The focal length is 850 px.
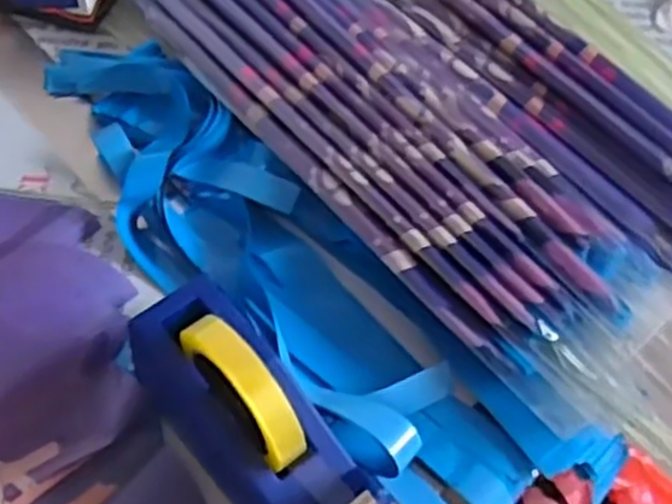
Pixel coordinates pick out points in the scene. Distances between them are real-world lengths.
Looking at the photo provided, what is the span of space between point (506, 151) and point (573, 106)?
0.121 metres

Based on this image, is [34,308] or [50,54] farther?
[50,54]

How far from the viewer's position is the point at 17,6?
856 mm

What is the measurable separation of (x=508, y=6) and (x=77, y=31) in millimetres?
429

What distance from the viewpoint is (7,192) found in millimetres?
743

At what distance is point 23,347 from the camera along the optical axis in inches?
24.92

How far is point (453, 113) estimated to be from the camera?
2.376 feet

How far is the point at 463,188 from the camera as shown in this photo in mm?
684

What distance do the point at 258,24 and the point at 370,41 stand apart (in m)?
0.107

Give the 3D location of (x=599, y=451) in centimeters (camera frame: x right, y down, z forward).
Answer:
(19.7, 14.9, 63.7)

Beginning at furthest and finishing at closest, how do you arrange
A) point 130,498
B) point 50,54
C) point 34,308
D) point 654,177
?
point 50,54 > point 654,177 > point 34,308 > point 130,498

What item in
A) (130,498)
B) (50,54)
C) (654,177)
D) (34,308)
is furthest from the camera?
(50,54)

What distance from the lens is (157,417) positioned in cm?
62.8

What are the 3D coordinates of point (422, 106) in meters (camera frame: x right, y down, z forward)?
(0.075, -0.125, 0.728)

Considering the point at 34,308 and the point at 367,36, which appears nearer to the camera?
the point at 34,308

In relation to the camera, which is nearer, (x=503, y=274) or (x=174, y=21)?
(x=503, y=274)

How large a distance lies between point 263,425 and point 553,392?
218 mm

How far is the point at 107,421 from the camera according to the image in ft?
2.007

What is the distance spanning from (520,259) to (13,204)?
42.7 cm

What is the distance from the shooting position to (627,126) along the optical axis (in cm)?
76.1

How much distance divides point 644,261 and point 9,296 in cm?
50.4

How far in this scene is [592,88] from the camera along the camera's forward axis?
0.783 metres

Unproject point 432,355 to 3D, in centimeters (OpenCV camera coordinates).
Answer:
(7.6, 8.1, 66.8)
